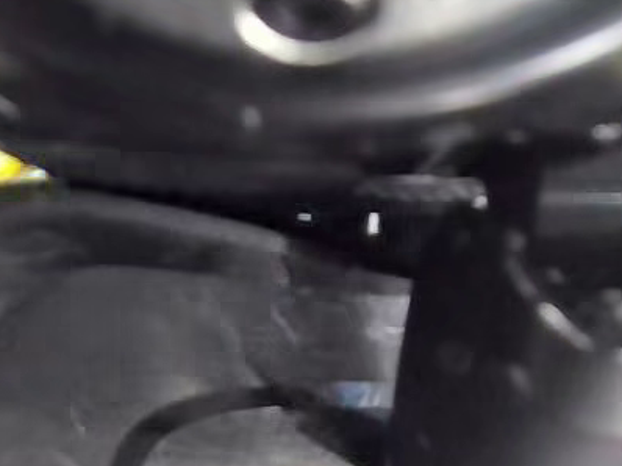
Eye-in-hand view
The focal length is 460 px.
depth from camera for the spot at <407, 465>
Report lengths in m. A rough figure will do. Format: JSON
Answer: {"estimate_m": 0.05}
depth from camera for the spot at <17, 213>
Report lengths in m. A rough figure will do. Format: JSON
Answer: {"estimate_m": 0.06}
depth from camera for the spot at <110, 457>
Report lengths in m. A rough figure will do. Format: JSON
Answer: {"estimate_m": 0.08}
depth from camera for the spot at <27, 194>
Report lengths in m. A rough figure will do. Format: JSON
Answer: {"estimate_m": 0.06}
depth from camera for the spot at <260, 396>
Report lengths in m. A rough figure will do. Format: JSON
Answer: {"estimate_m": 0.08}
